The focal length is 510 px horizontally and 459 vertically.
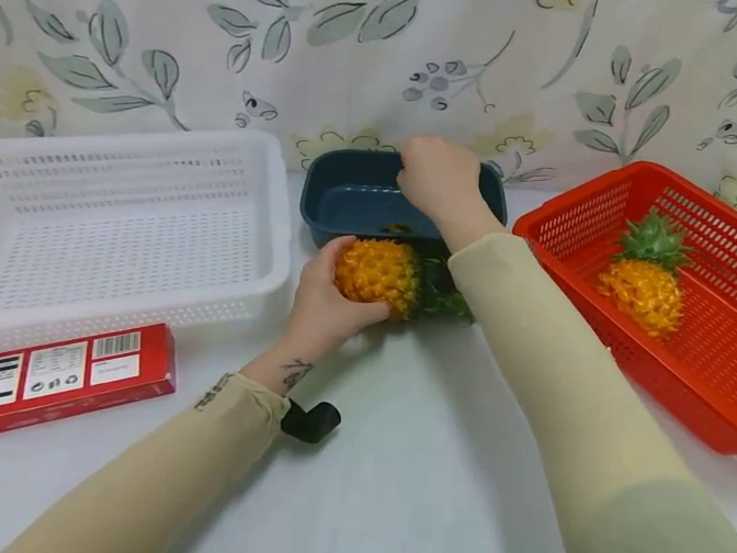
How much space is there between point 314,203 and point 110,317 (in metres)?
0.277

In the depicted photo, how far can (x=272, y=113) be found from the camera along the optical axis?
0.623 meters

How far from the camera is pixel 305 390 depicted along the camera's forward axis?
0.523 meters

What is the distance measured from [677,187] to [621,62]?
191 mm

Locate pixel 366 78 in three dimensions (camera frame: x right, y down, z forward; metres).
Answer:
(-0.003, -0.247, 0.564)

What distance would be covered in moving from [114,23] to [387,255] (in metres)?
0.391

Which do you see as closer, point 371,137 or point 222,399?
point 222,399

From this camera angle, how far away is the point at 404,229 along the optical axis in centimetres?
61.1

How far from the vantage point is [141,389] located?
0.504 metres

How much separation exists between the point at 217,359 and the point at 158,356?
0.055m

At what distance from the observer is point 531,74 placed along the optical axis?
54.2 cm

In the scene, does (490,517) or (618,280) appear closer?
(490,517)

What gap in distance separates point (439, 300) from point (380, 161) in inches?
10.67

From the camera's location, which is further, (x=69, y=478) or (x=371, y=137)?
(x=371, y=137)

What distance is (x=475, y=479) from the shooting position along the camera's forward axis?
46.1 centimetres

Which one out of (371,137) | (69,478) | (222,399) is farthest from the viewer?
(371,137)

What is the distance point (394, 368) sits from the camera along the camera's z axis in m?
0.538

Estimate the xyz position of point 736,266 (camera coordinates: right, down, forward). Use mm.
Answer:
(440, -11, 560)

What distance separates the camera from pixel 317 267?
49.9cm

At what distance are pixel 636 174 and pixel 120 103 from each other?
2.122 feet

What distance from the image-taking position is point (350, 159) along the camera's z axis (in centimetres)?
70.7

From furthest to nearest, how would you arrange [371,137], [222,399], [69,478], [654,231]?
[371,137] > [654,231] > [69,478] > [222,399]

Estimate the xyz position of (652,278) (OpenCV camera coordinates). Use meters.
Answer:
(0.291, 0.004, 0.494)
